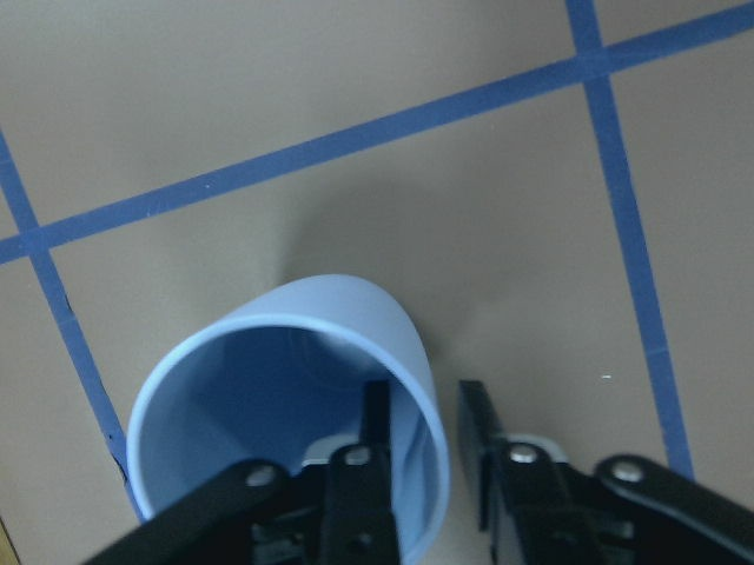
The cup at (x=265, y=385) sits 8 cm from the gripper's fingertips.
